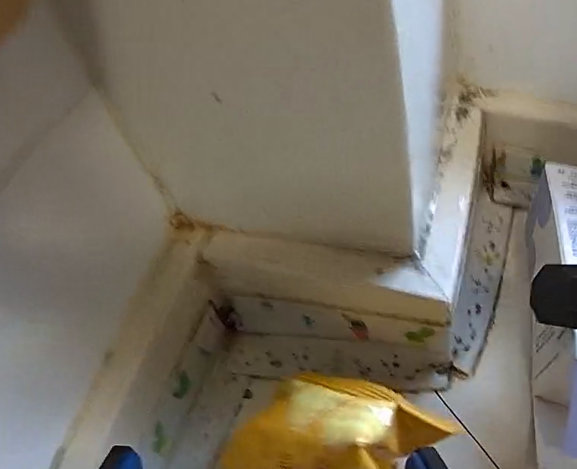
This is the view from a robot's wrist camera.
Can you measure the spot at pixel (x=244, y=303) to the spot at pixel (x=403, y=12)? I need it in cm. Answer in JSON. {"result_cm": 11.3}
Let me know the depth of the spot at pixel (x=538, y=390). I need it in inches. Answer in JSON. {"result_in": 5.0}
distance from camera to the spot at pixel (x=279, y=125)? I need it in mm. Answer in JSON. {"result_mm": 116}
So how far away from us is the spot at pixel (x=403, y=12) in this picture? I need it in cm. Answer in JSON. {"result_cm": 8.9}
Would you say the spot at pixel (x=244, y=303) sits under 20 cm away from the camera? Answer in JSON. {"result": true}
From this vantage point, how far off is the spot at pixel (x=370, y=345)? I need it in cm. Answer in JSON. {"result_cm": 15.3}
